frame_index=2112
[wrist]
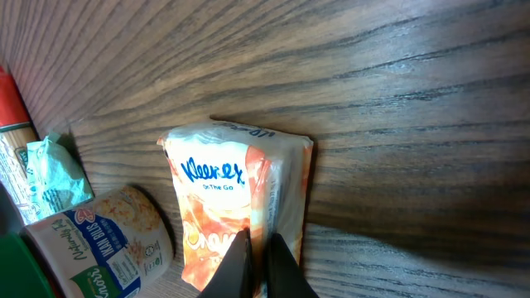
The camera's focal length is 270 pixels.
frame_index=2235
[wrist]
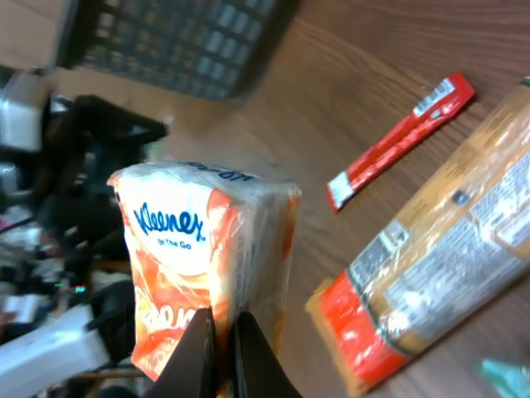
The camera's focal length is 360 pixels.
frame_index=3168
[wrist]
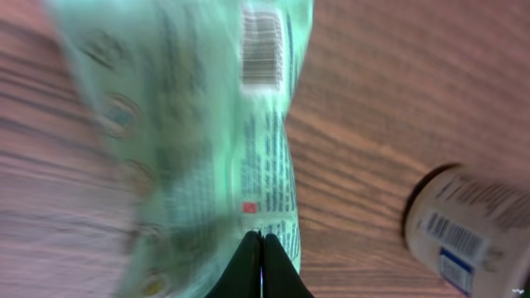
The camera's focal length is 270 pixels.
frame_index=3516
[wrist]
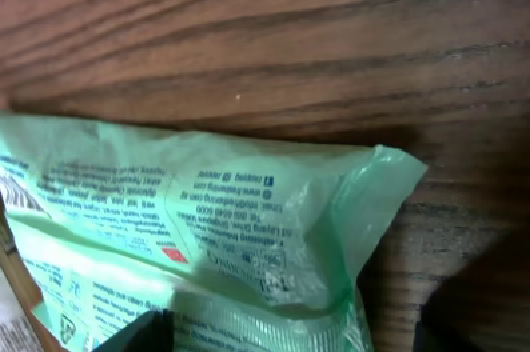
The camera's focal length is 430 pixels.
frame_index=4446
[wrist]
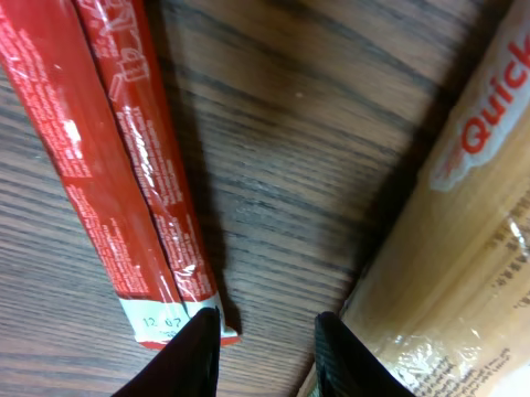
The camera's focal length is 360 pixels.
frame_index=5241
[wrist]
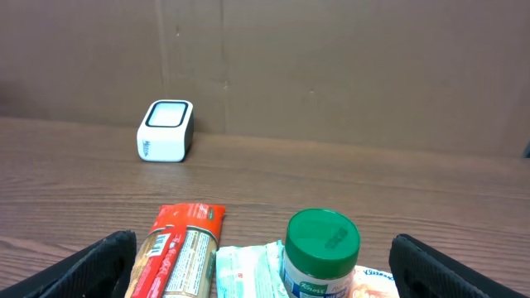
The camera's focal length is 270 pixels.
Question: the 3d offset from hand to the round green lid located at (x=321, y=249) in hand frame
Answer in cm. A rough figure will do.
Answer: 5 to the right, 10 down and 10 forward

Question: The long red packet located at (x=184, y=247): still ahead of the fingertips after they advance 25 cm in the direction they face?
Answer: no

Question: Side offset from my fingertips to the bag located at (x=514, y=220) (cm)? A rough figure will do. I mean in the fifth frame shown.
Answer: 4 to the right

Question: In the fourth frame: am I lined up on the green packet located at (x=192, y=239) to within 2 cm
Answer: no

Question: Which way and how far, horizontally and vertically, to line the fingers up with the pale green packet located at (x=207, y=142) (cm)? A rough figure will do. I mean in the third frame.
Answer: 2 to the left and 3 up

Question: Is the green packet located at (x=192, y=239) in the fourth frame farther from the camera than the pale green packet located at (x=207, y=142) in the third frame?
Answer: no

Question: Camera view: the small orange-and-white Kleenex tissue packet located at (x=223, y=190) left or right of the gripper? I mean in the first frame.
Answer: left

